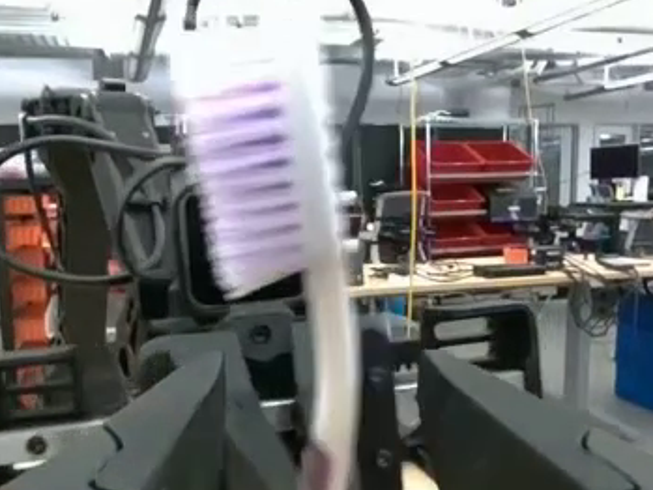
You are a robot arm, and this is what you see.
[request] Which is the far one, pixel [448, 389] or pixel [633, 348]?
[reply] pixel [633, 348]
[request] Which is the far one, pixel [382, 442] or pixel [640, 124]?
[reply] pixel [640, 124]
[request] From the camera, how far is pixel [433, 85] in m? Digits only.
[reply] 5.65
